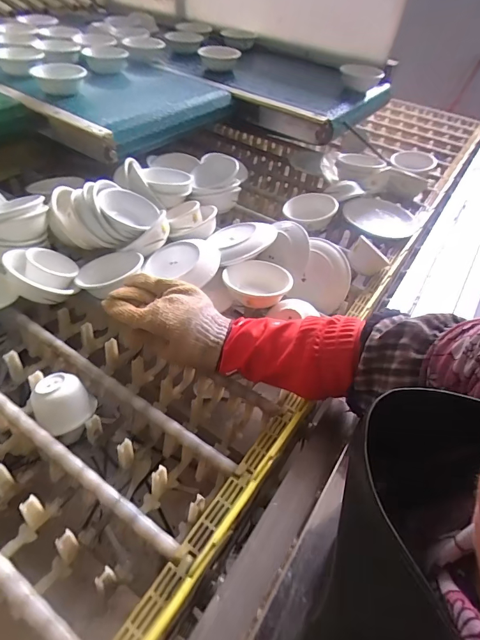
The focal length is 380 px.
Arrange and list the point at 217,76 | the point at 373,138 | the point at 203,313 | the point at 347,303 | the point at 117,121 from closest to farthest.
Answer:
the point at 203,313, the point at 347,303, the point at 117,121, the point at 217,76, the point at 373,138

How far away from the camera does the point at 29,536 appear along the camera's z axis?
40.0 cm

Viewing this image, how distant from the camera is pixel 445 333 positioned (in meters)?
0.34

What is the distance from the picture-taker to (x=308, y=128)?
33.59 inches

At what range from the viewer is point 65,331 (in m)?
0.63

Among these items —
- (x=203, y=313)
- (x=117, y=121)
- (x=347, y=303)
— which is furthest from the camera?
(x=117, y=121)

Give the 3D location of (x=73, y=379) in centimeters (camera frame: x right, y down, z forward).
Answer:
(-21.7, 7.8, 49.4)

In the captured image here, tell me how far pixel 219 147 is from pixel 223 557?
3.459ft

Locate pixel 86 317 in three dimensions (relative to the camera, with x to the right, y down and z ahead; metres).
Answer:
(-0.263, -0.004, 0.648)

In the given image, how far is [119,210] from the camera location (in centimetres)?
69.0

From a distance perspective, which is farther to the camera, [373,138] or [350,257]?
[373,138]

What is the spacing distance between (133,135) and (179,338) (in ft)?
1.67

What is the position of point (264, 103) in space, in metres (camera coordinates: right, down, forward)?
(0.059, -0.520, 0.907)

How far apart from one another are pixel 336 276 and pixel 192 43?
33.55 inches

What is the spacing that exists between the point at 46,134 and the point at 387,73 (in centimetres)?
83.5

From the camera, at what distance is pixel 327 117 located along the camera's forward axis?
866mm

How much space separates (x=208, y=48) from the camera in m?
1.02

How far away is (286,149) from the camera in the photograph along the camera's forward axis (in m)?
1.14

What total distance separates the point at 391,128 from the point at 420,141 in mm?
101

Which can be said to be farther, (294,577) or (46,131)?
(46,131)

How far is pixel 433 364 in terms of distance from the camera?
331 millimetres

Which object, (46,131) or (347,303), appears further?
(46,131)

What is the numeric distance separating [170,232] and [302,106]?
457 mm
